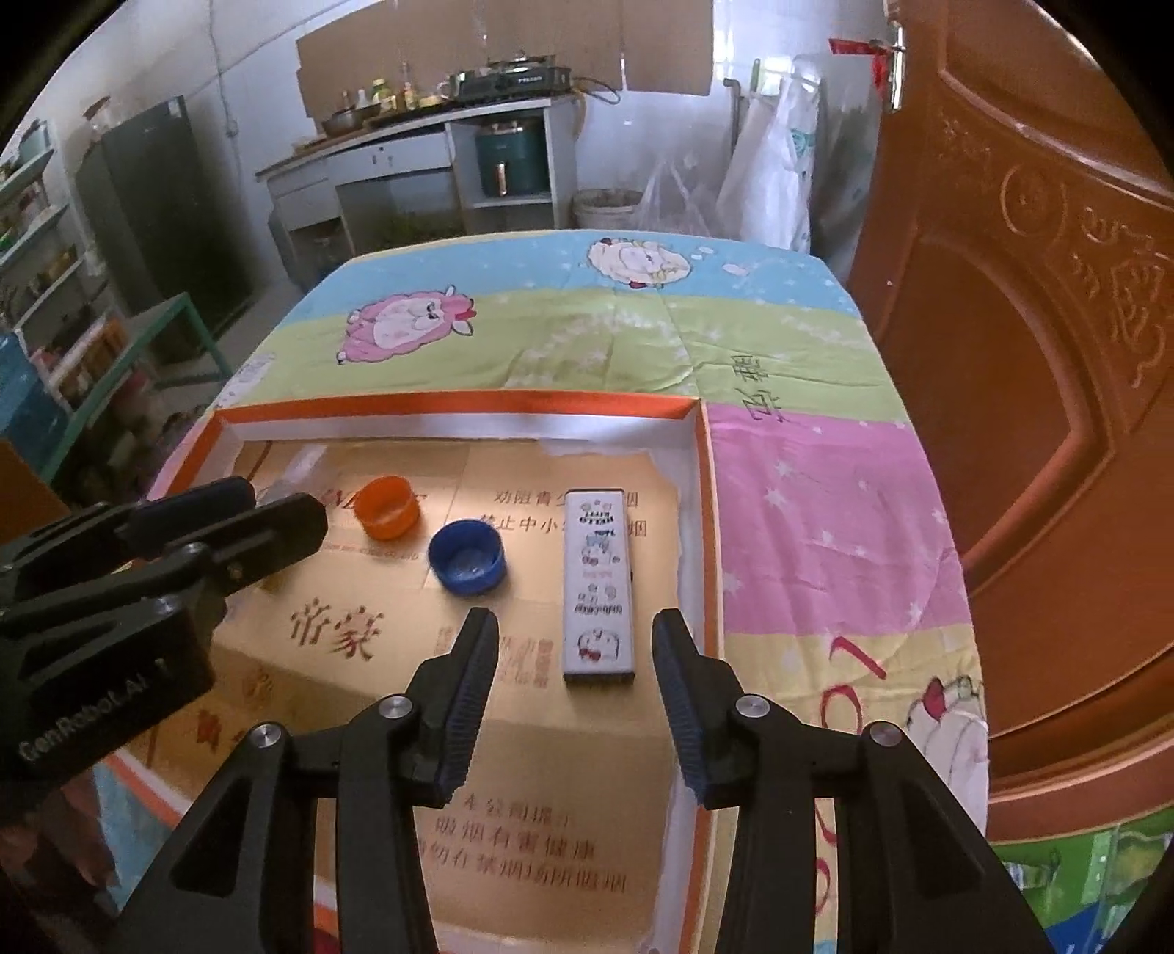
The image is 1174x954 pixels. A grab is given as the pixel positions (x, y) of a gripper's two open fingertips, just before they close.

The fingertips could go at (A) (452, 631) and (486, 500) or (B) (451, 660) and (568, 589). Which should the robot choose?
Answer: A

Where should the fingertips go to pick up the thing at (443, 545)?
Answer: [[417, 594], [525, 530]]

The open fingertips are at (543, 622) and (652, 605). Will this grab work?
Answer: Yes

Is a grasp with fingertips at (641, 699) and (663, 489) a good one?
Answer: No

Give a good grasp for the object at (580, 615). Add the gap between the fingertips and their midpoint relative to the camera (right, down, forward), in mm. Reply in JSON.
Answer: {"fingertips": [[536, 583], [657, 580]], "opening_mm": 46, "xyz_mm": [7, 30, 171]}

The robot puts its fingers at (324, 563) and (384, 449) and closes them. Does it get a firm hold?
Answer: No

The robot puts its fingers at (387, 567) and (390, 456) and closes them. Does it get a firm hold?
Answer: Yes

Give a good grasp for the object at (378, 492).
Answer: [[343, 540], [431, 476]]

